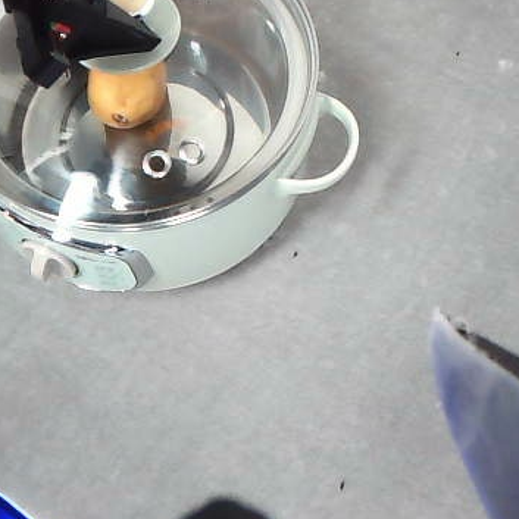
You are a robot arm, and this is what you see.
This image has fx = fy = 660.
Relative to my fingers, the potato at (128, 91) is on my left.
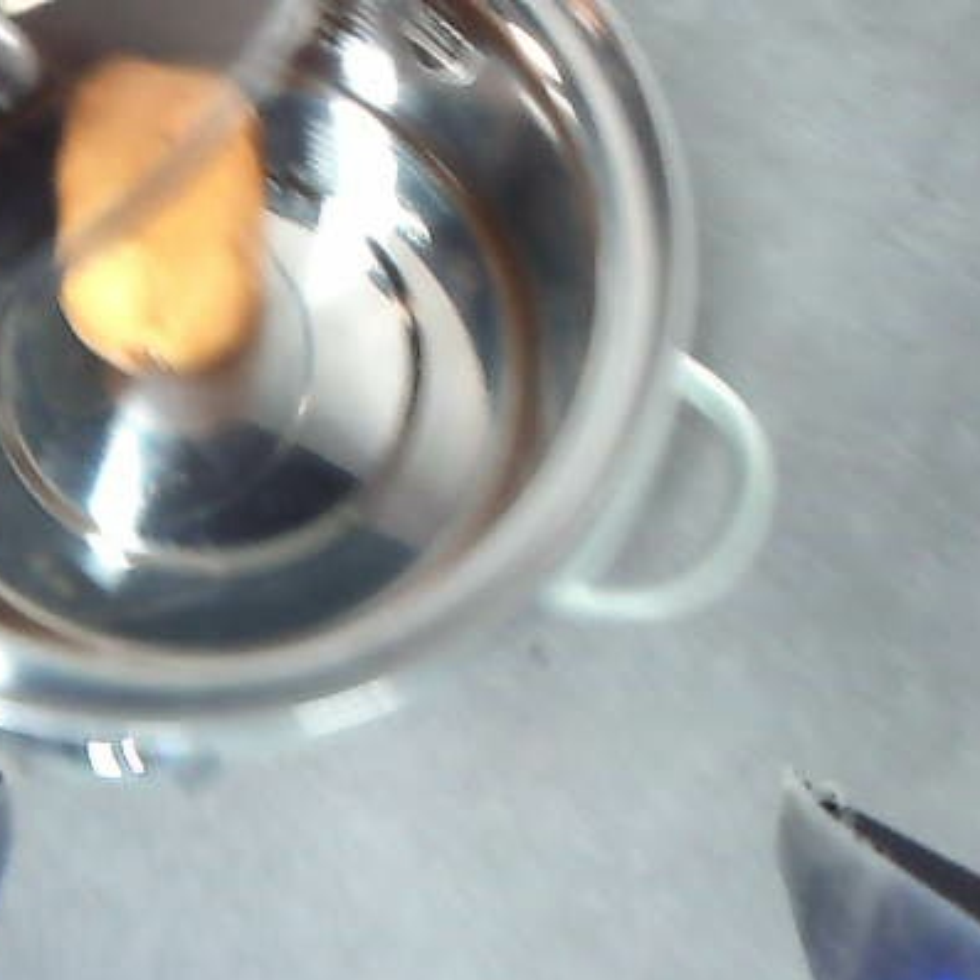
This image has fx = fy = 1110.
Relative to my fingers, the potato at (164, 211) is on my left.
